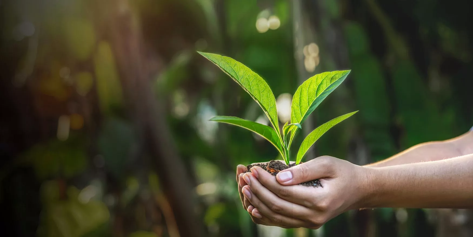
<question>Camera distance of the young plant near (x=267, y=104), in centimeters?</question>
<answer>62.4</answer>
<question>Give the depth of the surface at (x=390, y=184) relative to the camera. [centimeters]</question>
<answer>62.4</answer>
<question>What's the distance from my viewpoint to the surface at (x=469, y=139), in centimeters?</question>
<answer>81.6</answer>
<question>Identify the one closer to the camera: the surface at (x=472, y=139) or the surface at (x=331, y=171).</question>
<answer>surface at (x=331, y=171)</answer>
